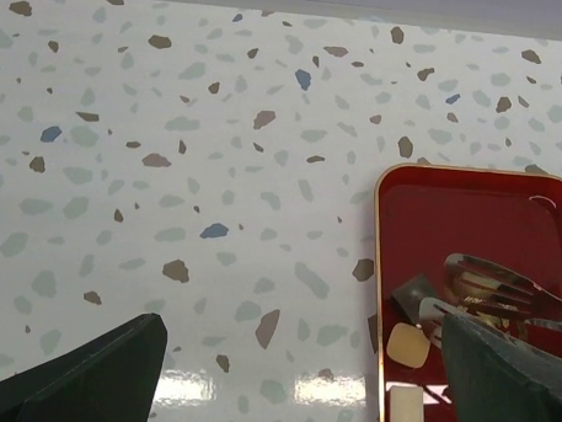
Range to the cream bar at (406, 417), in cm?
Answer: It's roughly 27.9 centimetres from the lens.
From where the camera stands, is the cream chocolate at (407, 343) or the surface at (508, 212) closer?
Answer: It's the cream chocolate at (407, 343).
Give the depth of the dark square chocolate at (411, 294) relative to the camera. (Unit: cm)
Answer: Its depth is about 31.3 centimetres.
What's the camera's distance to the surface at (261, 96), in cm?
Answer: Depth: 40.2 centimetres.
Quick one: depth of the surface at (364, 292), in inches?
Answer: It's about 13.1 inches away.
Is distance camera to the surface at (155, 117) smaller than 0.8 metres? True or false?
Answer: True
